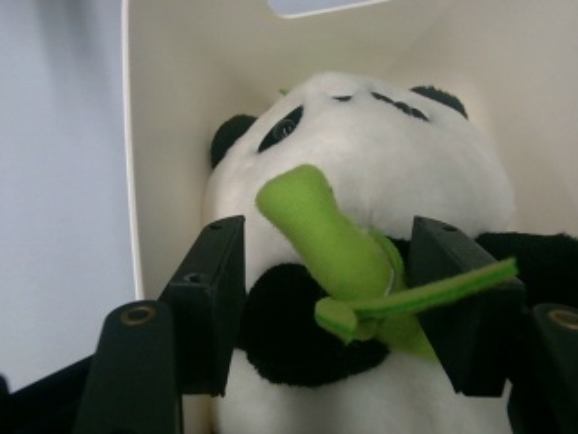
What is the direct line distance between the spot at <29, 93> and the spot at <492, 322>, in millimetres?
342 mm or so.
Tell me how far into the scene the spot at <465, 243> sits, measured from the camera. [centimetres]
Close to 8.6 cm.
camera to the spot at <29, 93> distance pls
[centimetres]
Roughly 29.4 cm from the viewpoint.
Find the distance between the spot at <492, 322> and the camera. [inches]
Close to 2.8 in.
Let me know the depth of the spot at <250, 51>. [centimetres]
19.9 cm.
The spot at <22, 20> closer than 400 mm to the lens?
Yes.
